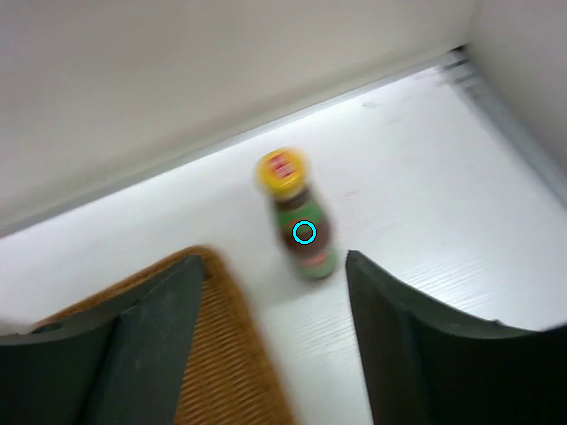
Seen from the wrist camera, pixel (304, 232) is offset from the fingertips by 0.02 m to the right.
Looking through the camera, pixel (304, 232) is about 0.27 m away.
